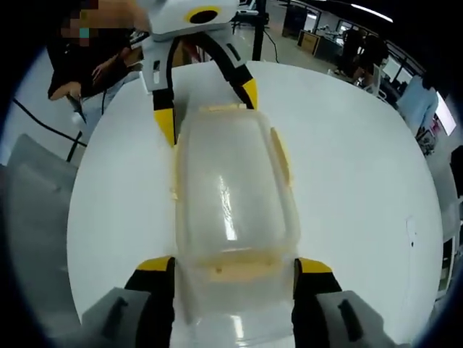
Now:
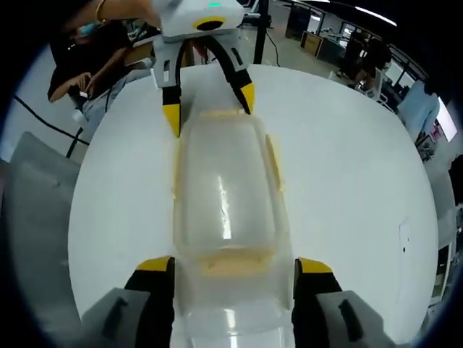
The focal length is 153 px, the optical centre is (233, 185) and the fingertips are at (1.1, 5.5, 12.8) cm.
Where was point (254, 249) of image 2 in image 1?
[262, 251]
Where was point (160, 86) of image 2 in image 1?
[150, 90]
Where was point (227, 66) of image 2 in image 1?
[224, 63]
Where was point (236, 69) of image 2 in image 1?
[234, 65]
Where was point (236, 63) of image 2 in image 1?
[233, 59]
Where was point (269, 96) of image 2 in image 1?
[271, 92]
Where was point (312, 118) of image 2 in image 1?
[315, 113]
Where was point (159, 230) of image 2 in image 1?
[158, 230]
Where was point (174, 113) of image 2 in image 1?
[167, 118]
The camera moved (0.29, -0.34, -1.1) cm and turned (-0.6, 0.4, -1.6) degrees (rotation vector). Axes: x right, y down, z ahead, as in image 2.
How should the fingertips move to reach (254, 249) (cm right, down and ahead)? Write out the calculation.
In image 1: (262, 251)
Lens distortion: small
Corrected for the turn = (262, 251) rotated by (0.6, -0.4, 1.6) degrees = (259, 250)
Shift in x = 259 - 254 = 5 px, too small to triangulate
Depth ≈ 13.6 cm
Right of the camera ≈ 2.1 cm
Down from the camera ≈ 6.0 cm
From the fingertips = (right, down, depth) - fingertips = (2.1, 6.0, 13.6) - (1.1, 5.5, 12.8) = (1.0, 0.5, 0.8) cm
Would the fingertips close on that exact spot? maybe
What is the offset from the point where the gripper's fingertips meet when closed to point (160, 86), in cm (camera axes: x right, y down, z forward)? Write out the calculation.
In image 1: (150, 90)
Lens distortion: too large to triangulate
Depth ≈ 13.4 cm
Right of the camera ≈ -8.4 cm
Down from the camera ≈ -11.5 cm
From the fingertips = (right, down, depth) - fingertips = (-8.4, -11.5, 13.4) - (1.1, 5.5, 12.8) = (-9.5, -17.0, 0.6) cm
Would the fingertips close on that exact spot? no
